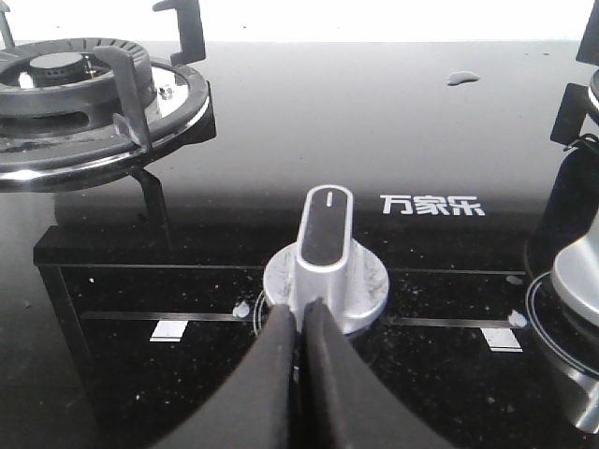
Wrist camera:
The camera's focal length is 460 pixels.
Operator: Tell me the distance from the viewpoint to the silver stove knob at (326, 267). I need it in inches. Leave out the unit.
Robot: 4.8
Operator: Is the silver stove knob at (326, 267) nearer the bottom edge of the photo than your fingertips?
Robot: no
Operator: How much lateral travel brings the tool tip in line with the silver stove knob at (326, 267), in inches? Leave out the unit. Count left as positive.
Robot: -0.3
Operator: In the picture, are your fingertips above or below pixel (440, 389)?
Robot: above
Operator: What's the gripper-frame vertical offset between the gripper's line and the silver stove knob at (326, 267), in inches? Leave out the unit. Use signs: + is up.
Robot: 0.5
